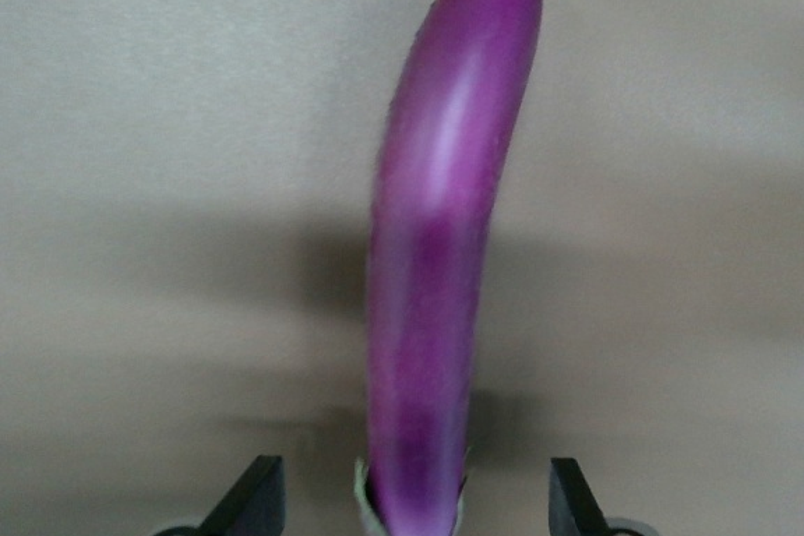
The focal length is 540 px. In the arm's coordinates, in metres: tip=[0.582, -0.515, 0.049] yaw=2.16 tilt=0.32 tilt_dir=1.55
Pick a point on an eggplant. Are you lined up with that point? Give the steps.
Eggplant: pixel (447, 237)
Where the gripper would land: (413, 465)
Offset right in the picture ≈ 0.013 m
Offset up in the picture ≈ 0.072 m
Picture right, in the arm's axes = (cos(yaw), sin(yaw)) = (cos(2.16), sin(2.16)) = (-0.556, 0.831)
Picture up, in the arm's axes = (-sin(yaw), cos(yaw)) = (-0.831, -0.556)
Move = offset right × picture right + offset up × picture up = 0.013 × (-0.556, 0.831) + 0.072 × (-0.831, -0.556) = (-0.067, -0.029) m
Target = tip + move = (0.582, -0.515) + (-0.067, -0.029) = (0.515, -0.544) m
Distance to move = √((-0.067)² + (-0.029)²) = 0.073 m
Lined up (within 0.02 m)? 0.073 ≥ 0.02, so no
